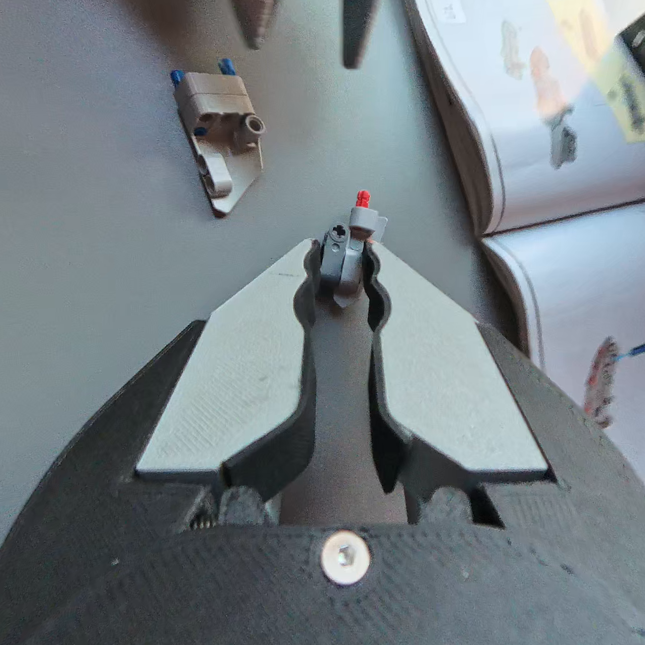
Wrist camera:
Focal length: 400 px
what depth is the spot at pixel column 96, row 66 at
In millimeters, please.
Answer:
140
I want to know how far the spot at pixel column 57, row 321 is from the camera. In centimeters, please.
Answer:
13.3
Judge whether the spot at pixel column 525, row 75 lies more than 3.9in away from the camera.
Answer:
yes
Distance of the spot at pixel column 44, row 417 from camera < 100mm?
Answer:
no
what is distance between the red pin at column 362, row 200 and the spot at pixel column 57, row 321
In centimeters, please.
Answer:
11.3
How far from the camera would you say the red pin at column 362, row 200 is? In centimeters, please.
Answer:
15.3
